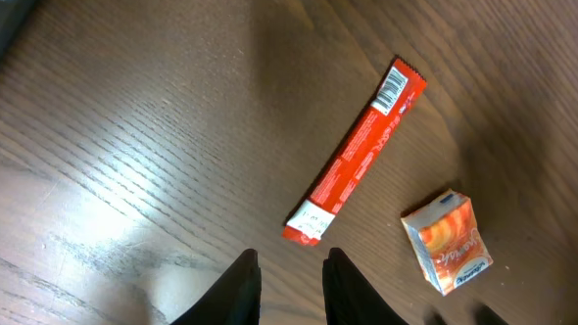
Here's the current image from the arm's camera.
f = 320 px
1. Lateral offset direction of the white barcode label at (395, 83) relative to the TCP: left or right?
right
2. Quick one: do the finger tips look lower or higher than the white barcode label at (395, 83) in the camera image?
lower
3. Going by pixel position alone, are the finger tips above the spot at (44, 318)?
yes
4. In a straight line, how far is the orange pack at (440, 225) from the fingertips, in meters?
0.19 m
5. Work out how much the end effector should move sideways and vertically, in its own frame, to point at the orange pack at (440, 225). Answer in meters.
right by 0.12 m and down by 0.08 m
